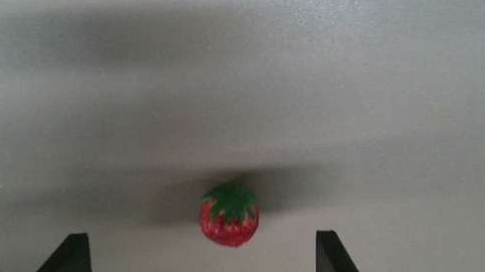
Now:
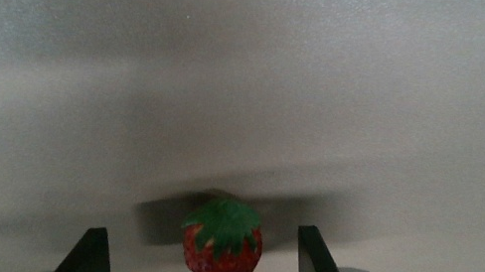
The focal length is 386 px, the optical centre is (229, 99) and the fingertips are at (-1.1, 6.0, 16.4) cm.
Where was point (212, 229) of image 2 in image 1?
[222, 204]
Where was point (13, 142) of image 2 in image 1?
[38, 137]
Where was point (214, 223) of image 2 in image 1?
[224, 199]
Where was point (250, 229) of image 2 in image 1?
[252, 205]
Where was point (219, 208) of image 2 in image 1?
[228, 189]
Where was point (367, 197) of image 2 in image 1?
[351, 170]
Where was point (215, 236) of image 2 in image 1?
[225, 209]
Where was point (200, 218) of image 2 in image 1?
[213, 195]
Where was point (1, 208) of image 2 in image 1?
[32, 189]
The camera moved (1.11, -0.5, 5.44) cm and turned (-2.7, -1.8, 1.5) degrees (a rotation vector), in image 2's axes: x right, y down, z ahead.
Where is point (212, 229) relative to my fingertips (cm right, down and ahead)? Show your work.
Same point in image 1: (222, 204)
Lens distortion: small
With the camera's turn undone = (222, 204) rotated by (2.7, 1.8, -1.5) degrees = (237, 185)
Disparity in y = 185 - 229 = -44 px
Pixels from centre = 185 - 99 = 86 px
Depth = (focal length * move down - pixels from centre * move ahead) / disparity = (386 * (-0.5) - 86 * 5.44) / (-44) = (-193 - 467.84) / (-44) = -660.84 / (-44) = 15.0 cm
Right of the camera = (x - centre x) * depth / focal length = (212 - 229) * 15.0 / 386 = -0.7 cm
Down from the camera = (y - centre y) * depth / focal length = (229 - 99) * 15.0 / 386 = 5.1 cm
From the fingertips = (right, down, depth) - fingertips = (-0.7, 5.1, 15.0) - (-1.1, 6.0, 16.4) = (0.4, -0.9, -1.4) cm
If I closed now, would that point be between the fingertips? maybe
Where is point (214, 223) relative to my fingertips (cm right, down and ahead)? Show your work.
Same point in image 1: (224, 199)
Lens distortion: small
With the camera's turn undone = (224, 199) rotated by (2.7, 1.8, -1.5) degrees = (238, 180)
Disparity in y = 180 - 223 = -43 px
Pixels from centre = 180 - 99 = 81 px
Depth = (focal length * move down - pixels from centre * move ahead) / disparity = (386 * (-0.5) - 81 * 5.44) / (-43) = (-193 - 440.64) / (-43) = -633.64 / (-43) = 14.7 cm
Right of the camera = (x - centre x) * depth / focal length = (214 - 229) * 14.7 / 386 = -0.6 cm
Down from the camera = (y - centre y) * depth / focal length = (223 - 99) * 14.7 / 386 = 4.7 cm
From the fingertips = (right, down, depth) - fingertips = (-0.6, 4.7, 14.7) - (-1.1, 6.0, 16.4) = (0.5, -1.3, -1.7) cm
If I closed now, would that point be between the fingertips? maybe
